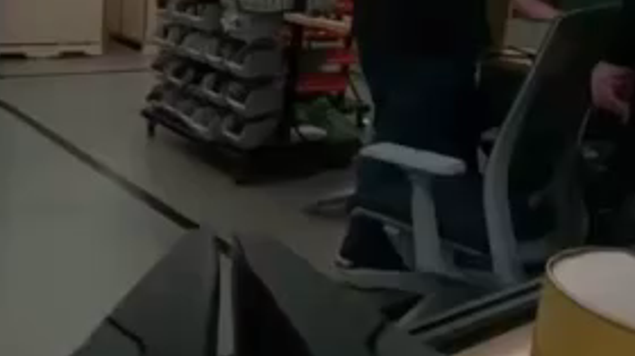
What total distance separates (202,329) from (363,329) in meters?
0.016

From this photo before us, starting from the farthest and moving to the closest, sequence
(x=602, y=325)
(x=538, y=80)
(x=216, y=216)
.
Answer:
1. (x=216, y=216)
2. (x=538, y=80)
3. (x=602, y=325)

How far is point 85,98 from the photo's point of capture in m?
4.625

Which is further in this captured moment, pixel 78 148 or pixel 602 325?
pixel 78 148

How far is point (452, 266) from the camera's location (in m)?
2.069

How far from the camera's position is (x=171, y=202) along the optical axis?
316.8 cm

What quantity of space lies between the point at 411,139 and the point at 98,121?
265.3 cm

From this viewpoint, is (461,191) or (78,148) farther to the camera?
(78,148)

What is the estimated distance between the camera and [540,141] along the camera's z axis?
6.740 feet

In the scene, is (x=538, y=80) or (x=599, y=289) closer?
(x=599, y=289)

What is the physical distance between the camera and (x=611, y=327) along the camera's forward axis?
0.326 metres

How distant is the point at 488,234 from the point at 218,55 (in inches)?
78.13

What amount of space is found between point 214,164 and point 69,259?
133.9 cm

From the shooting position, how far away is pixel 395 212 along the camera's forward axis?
7.021ft

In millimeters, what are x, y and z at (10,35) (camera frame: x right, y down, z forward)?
(-2282, -1064, 5130)

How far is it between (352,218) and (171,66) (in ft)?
6.302

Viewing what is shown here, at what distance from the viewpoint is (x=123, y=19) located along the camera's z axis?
5.916 meters

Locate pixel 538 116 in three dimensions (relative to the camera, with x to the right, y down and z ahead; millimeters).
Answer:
(538, -156, 1978)

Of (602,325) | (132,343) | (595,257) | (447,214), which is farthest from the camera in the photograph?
(447,214)

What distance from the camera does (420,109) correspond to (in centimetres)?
201.7

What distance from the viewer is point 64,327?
2.074 meters

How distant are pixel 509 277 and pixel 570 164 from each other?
1.455ft

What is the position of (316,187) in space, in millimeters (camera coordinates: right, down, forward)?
(-21, 43, 3629)
